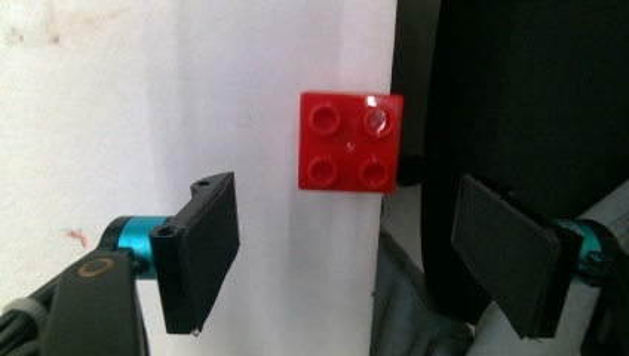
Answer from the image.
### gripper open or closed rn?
The gripper is open.

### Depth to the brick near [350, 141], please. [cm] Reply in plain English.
Looking through the camera, the brick near [350, 141] is about 9.6 cm away.

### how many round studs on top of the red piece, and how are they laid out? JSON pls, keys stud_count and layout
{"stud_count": 4, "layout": "2x2"}

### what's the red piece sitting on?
edge of a white surface

